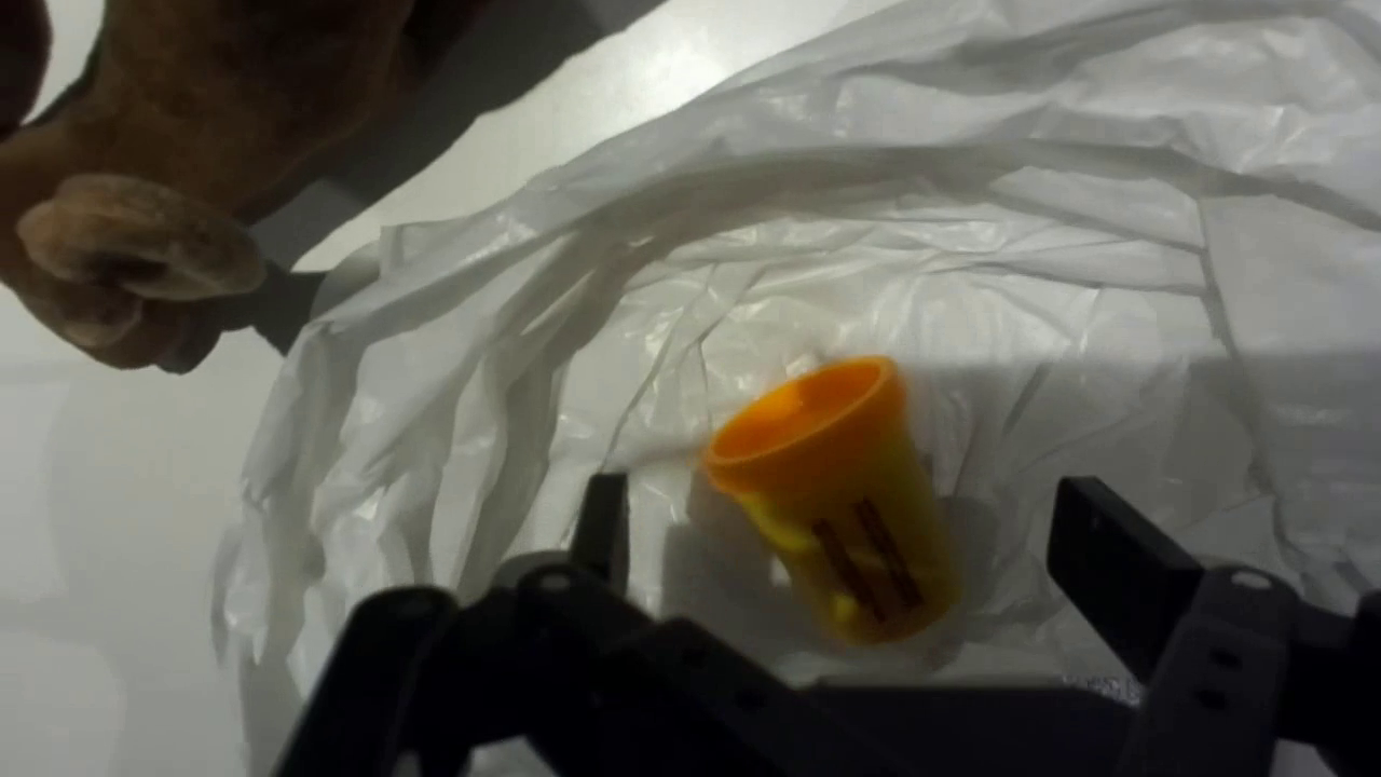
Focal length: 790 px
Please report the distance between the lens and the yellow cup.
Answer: 17.1 cm
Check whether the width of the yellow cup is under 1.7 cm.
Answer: no
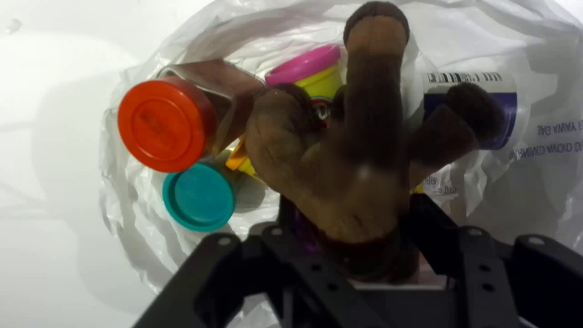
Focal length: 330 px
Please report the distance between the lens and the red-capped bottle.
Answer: 15.3 cm
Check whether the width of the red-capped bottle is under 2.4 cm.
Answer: no
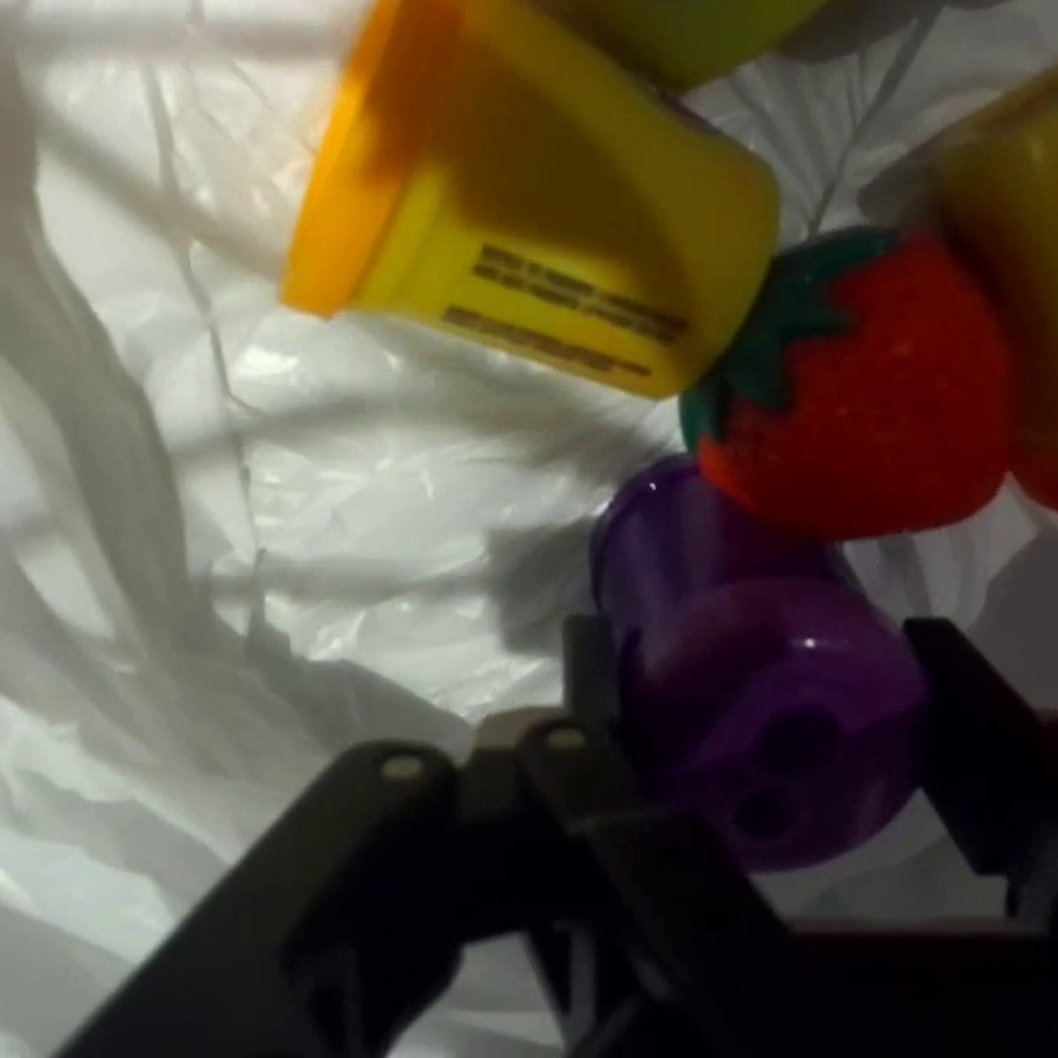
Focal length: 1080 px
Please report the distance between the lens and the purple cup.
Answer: 14.0 cm
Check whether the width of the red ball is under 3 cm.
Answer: no
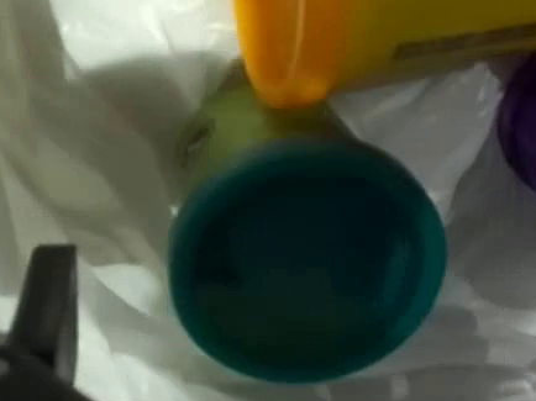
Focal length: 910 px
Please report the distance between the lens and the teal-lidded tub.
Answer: 16.7 cm
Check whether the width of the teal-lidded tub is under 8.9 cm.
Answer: yes
